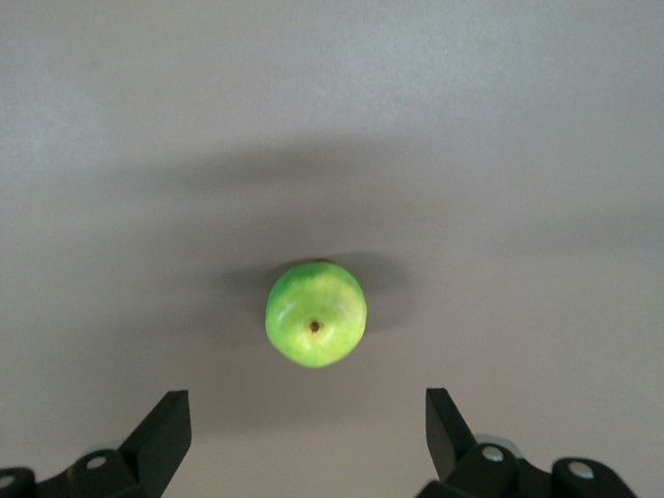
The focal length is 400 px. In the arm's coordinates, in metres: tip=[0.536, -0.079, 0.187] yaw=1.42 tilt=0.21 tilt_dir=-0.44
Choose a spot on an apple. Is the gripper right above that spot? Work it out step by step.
Apple: at (316, 303)
Spot straight below the gripper: (332, 250)
Gap right in the picture ≈ -0.009 m
Gap up in the picture ≈ -0.022 m
Picture right, in the arm's axes = (cos(yaw), sin(yaw)) = (cos(1.42), sin(1.42)) = (0.150, 0.989)
Picture up, in the arm's axes = (-sin(yaw), cos(yaw)) = (-0.989, 0.150)
Move = gap right * picture right + gap up * picture up = -0.009 * (0.150, 0.989) + (-0.022) * (-0.989, 0.150) = (0.020, -0.012) m
Target = tip + move = (0.536, -0.079) + (0.020, -0.012) = (0.556, -0.091) m
Distance to move = sqrt(0.020^2 + (-0.012)^2) = 0.023 m
Lined up (within 0.02 m)? 0.023 >= 0.02, so no
